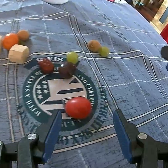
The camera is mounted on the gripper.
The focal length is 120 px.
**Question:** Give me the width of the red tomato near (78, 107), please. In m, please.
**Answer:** 0.037

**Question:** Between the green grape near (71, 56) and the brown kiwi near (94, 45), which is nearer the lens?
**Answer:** green grape

